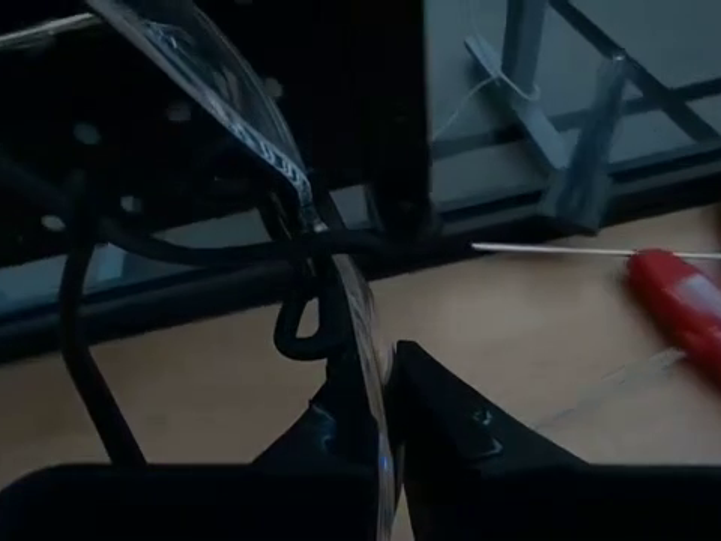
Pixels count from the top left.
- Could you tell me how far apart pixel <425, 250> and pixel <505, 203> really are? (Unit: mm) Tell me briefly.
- Somewhere around 40 mm.
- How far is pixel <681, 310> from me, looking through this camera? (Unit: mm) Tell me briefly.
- Around 179 mm.
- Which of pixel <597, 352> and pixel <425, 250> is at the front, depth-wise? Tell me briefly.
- It looks like pixel <597, 352> is nearer.
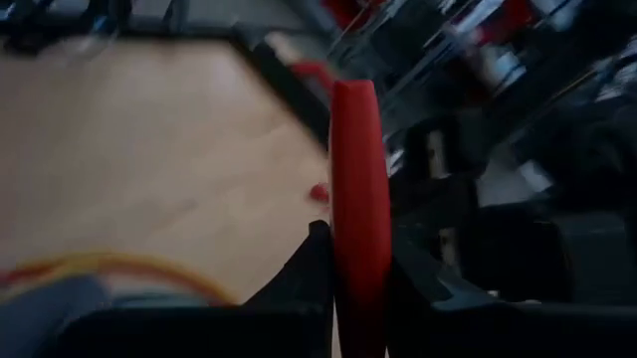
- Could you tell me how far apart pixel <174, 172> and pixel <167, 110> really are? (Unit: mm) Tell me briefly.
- Somewhere around 82 mm.
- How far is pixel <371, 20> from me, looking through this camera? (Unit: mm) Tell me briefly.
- Around 3058 mm.
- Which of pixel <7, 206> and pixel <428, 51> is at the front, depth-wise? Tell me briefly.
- It looks like pixel <7, 206> is nearer.
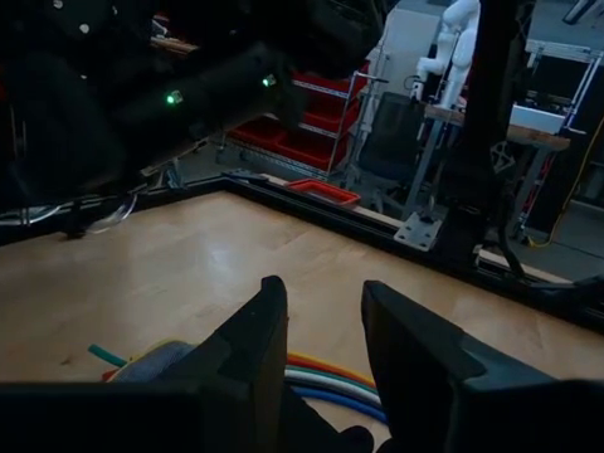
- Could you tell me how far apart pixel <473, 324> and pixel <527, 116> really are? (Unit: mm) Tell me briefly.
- Somewhere around 2159 mm.
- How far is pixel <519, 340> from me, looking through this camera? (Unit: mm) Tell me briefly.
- Around 430 mm.
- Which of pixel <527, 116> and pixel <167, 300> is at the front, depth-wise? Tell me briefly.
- It looks like pixel <167, 300> is nearer.
